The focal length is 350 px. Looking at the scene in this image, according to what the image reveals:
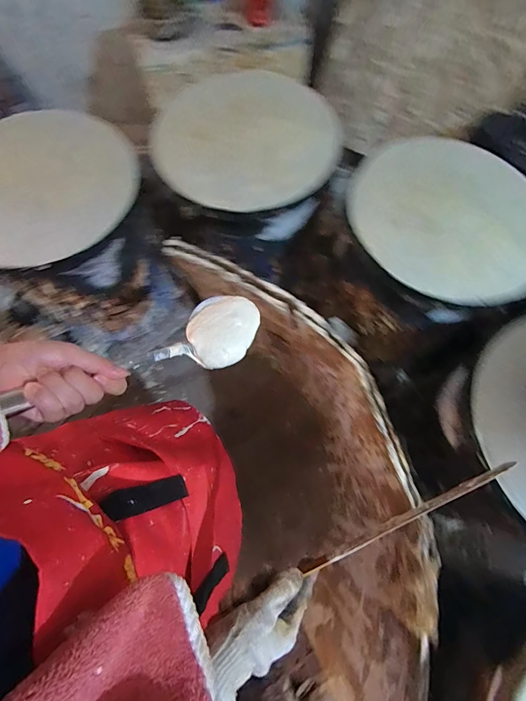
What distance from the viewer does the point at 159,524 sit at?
1.366ft

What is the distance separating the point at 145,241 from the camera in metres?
0.808

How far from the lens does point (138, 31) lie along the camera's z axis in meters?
0.876

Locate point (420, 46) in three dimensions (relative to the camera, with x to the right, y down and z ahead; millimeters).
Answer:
(486, -936, 1066)

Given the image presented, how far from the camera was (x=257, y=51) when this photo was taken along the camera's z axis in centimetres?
90.7

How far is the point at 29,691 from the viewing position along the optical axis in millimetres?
155

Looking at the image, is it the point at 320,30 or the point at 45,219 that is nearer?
the point at 45,219

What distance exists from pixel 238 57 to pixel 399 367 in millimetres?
975

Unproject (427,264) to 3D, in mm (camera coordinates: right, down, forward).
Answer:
(304, -159, 639)

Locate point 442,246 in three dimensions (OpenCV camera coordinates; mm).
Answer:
(339, -196, 652)

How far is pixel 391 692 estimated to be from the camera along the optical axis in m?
0.559

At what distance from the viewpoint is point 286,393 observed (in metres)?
1.444

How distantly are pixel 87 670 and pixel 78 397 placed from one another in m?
0.200

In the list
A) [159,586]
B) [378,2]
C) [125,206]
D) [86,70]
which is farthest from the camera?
[86,70]

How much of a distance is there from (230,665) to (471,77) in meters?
1.500

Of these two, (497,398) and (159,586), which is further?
(497,398)

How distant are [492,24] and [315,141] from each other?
775mm

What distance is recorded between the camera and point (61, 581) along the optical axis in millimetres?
210

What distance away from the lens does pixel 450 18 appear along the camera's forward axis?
1005 mm

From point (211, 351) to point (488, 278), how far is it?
0.516m

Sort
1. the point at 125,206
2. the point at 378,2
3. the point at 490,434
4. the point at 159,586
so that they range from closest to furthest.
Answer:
1. the point at 159,586
2. the point at 490,434
3. the point at 125,206
4. the point at 378,2

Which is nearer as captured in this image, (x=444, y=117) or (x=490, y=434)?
(x=490, y=434)

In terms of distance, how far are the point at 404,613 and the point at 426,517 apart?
0.522 ft
